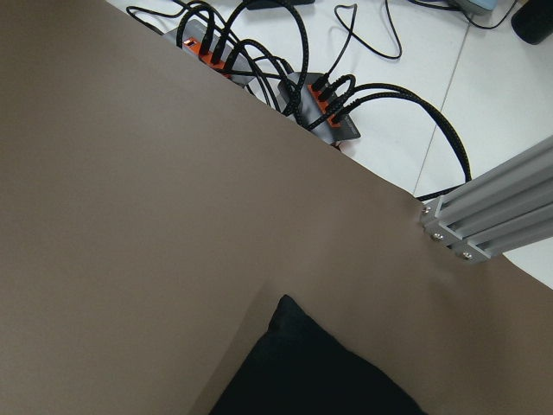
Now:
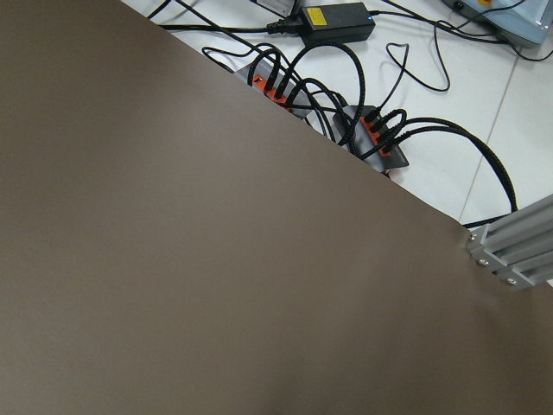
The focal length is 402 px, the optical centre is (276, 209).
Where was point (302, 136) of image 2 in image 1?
[241, 104]
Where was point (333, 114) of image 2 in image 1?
[277, 82]
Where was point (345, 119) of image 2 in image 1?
[288, 85]
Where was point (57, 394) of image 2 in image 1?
out of view
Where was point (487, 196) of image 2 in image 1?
[441, 167]
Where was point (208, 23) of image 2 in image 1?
out of view
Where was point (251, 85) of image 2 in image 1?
[180, 46]
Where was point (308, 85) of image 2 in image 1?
[247, 47]
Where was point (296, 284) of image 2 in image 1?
[236, 270]
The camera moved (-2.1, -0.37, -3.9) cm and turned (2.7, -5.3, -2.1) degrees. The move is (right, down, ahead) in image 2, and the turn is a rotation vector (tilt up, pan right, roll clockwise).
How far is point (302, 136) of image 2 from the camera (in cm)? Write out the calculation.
In image 1: (241, 104)
Lens distortion: small
With the camera's turn undone = (241, 104) rotated by (-2.7, 5.3, 2.1) degrees = (282, 124)
Shift in x = 282 − 302 = -20 px
Pixels from centre = 282 − 276 = 6 px
Depth = (focal length × move right − pixels from centre × move ahead) / shift = (402 × (-2.1) − 6 × (-3.9)) / (-20) = (-844.2 − (-23.4)) / (-20) = -820.8 / (-20) = 41.0 cm
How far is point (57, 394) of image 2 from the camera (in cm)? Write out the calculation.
In image 1: out of view, so can't triangulate
Estimated depth ≈ 26.2 cm
